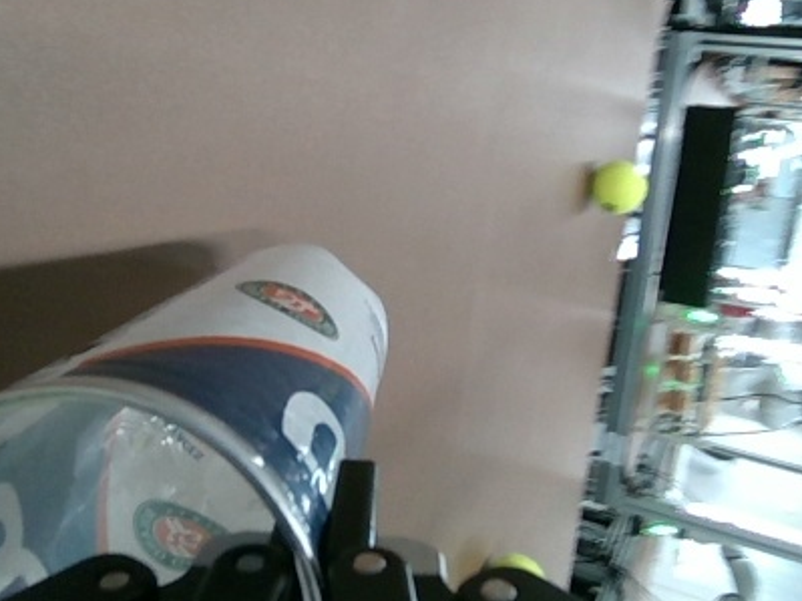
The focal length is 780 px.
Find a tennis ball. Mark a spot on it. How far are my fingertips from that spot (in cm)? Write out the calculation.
Where the fingertips would meet: at (333, 534), depth ≈ 16.4 cm
Tennis ball: at (620, 189), depth ≈ 94.8 cm
Ahead = object depth − fingertip depth = 94.8 − 16.4 = 78.4 cm
Right of the fingertips ≈ 30.0 cm
Down from the fingertips ≈ -12.3 cm
Total distance = √(ahead² + right² + down²) = √(78.4² + 30.0² + (-12.3)²) = 84.8 cm
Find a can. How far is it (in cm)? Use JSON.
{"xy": [208, 421], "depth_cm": 12.2}
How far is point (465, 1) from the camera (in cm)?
50.8
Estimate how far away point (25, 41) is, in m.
0.22
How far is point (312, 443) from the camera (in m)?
0.14
